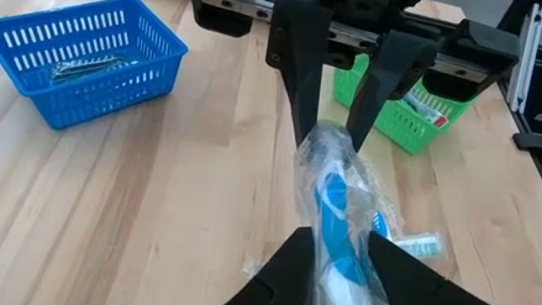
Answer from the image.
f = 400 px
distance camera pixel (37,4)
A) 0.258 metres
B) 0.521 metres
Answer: B)
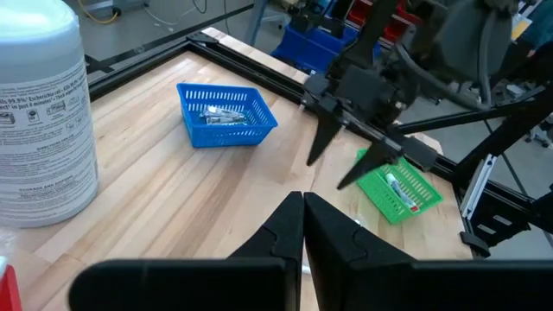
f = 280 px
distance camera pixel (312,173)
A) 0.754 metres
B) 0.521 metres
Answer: B)
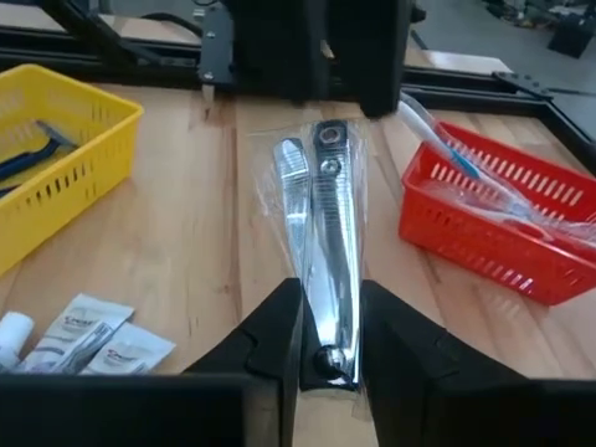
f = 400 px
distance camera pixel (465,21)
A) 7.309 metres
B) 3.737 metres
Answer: B)
